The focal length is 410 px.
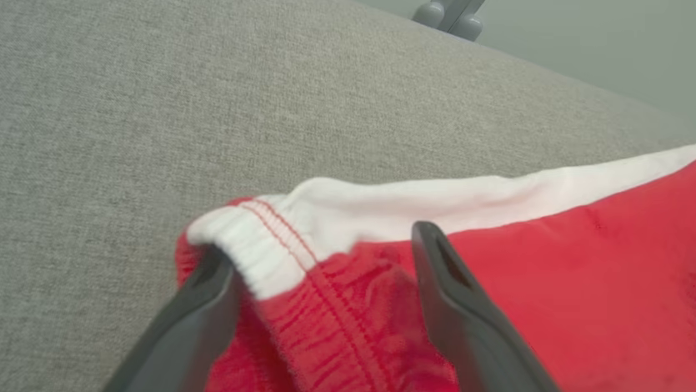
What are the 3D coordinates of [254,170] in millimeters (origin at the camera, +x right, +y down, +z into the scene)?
(-38, -11, 166)

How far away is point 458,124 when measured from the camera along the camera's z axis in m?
0.239

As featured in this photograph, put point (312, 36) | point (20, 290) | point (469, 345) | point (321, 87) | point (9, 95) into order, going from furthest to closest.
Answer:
point (312, 36), point (321, 87), point (9, 95), point (20, 290), point (469, 345)

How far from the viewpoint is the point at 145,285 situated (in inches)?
4.99

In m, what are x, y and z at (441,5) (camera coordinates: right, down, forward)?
(0.130, -0.267, 0.591)

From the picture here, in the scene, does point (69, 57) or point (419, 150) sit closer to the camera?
point (69, 57)

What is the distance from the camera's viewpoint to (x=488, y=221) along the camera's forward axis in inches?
6.96

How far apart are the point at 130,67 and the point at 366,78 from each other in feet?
0.394

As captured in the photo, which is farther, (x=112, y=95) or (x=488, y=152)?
(x=488, y=152)

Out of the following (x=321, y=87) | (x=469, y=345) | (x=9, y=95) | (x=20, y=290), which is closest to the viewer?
(x=469, y=345)

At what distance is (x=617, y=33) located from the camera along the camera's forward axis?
25.29 inches

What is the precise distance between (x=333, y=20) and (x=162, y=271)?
18.9 centimetres

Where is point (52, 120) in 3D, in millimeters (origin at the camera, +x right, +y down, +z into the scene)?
(-110, -29, 142)

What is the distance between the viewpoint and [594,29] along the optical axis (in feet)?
2.078

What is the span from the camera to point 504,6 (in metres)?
0.600

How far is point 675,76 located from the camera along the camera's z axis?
28.02 inches

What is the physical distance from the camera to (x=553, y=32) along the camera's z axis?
63.8 centimetres

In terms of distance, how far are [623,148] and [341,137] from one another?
231 millimetres

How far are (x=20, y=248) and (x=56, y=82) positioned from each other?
71mm

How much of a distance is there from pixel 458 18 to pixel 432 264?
60.6 centimetres

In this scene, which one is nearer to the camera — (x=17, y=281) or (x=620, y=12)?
(x=17, y=281)

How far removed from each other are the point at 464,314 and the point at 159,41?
7.03 inches

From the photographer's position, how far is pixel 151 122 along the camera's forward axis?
0.159 metres
